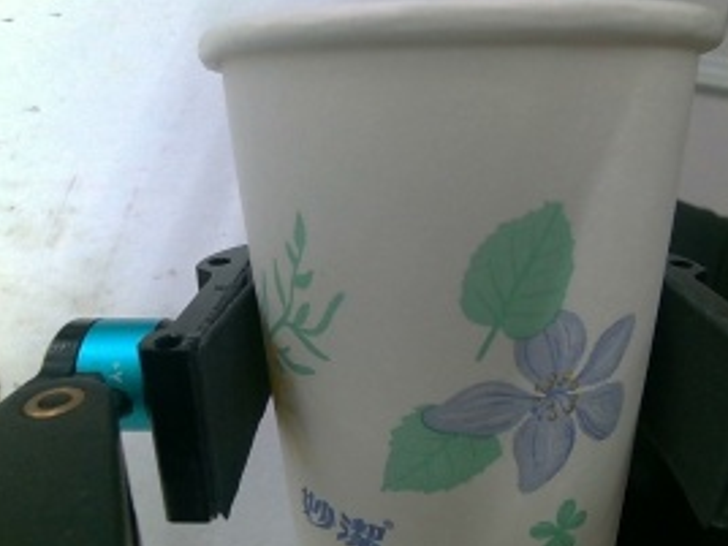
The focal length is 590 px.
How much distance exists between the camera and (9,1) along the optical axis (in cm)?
26.0

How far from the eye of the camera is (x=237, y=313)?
84 millimetres

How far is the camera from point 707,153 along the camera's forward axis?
944mm

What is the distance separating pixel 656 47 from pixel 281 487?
140 millimetres

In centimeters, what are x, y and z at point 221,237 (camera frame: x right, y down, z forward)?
(-4.7, -1.2, 20.0)

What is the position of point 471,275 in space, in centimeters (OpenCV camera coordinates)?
(1.2, 0.0, 6.3)

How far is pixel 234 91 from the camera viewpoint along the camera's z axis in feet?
0.236

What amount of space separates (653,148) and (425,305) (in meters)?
0.031

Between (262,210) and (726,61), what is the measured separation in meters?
1.251

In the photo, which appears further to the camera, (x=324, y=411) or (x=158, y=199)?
(x=158, y=199)

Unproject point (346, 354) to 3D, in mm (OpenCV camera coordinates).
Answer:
(-2, 10, 71)

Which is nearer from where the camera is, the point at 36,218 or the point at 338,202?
the point at 338,202

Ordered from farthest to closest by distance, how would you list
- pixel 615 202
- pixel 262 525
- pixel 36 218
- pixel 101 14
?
1. pixel 101 14
2. pixel 36 218
3. pixel 262 525
4. pixel 615 202

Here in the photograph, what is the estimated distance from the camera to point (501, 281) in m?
0.063

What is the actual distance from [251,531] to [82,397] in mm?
101

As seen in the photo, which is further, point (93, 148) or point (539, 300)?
point (93, 148)

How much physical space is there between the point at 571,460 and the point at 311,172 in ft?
0.158

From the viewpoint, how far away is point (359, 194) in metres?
0.063

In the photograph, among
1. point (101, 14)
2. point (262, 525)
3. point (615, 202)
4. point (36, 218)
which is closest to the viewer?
point (615, 202)

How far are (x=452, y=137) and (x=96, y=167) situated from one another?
18.9 cm

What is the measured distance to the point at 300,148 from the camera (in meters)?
0.066

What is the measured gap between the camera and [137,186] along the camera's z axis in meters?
0.210

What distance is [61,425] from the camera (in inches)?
2.54
